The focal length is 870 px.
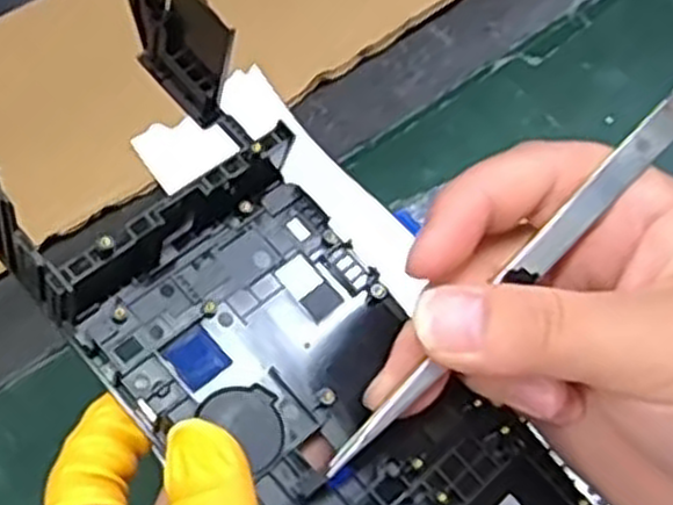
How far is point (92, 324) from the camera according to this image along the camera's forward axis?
0.210m

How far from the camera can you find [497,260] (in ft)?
0.720

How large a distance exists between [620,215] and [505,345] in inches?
1.79

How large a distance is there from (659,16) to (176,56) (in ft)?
0.916

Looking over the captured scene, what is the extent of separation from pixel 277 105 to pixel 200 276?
0.545 feet

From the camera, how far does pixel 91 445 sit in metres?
0.202

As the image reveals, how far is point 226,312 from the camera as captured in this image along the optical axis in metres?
0.223

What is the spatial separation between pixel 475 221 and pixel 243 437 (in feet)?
0.246

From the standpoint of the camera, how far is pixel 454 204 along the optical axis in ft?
0.664

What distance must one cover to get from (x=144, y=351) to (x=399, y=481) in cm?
7.1

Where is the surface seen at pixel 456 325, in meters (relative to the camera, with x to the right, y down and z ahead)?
(0.026, 0.016, 0.192)

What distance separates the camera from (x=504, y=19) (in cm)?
42.7

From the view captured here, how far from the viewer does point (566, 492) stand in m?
0.224

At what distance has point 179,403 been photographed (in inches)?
8.21

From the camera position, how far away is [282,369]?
0.220 meters

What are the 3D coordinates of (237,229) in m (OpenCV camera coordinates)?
(-0.027, -0.006, 0.234)

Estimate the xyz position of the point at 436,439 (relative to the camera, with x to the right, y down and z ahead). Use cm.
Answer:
(2.5, 4.8, 22.4)

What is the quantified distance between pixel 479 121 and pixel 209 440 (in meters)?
0.244
